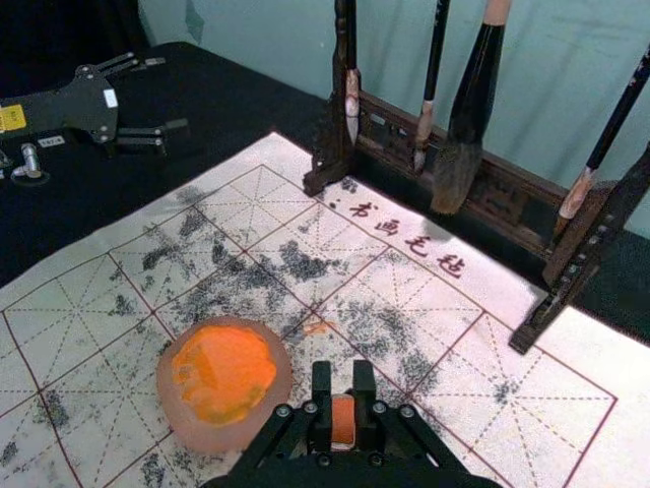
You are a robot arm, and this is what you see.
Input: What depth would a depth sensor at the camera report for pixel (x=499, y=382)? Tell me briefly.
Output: Relative to the camera, pixel (x=499, y=382) sits at a depth of 28.1 cm.
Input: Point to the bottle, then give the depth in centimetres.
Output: I don't see the bottle anywhere in the frame.
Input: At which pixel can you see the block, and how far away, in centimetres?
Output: (x=343, y=418), 15.1 cm
